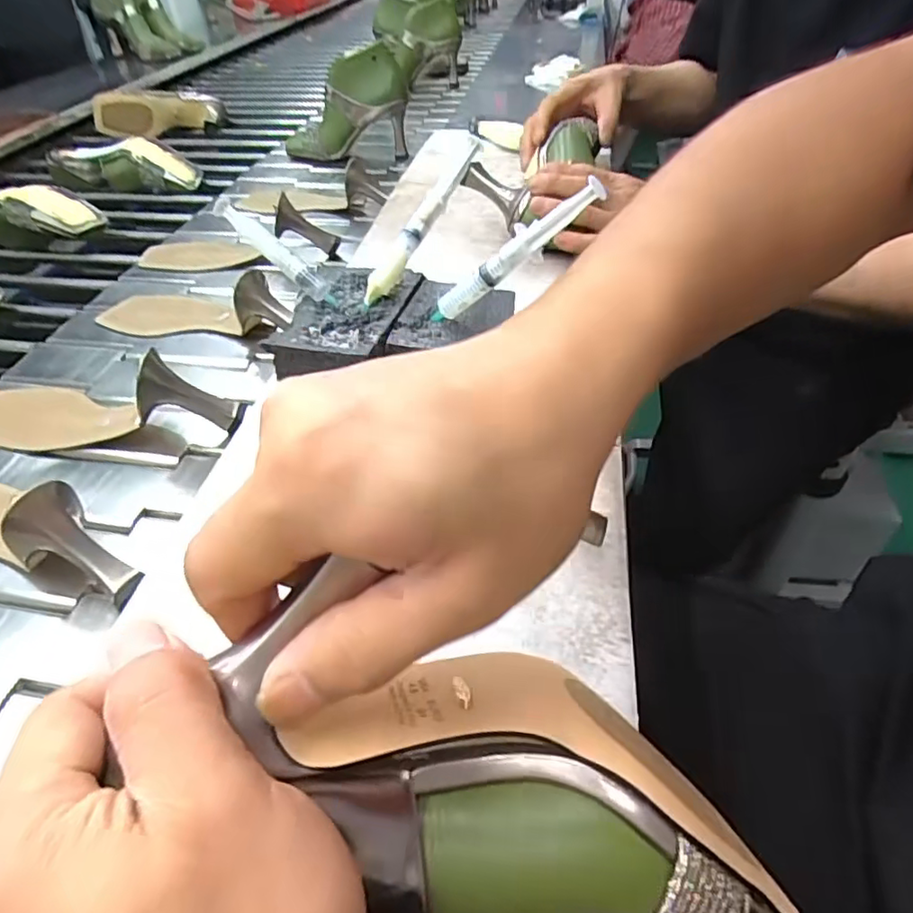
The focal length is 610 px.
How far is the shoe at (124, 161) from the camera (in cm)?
89.6
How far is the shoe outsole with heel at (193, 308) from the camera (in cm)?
58.5
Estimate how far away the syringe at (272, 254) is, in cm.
46.0
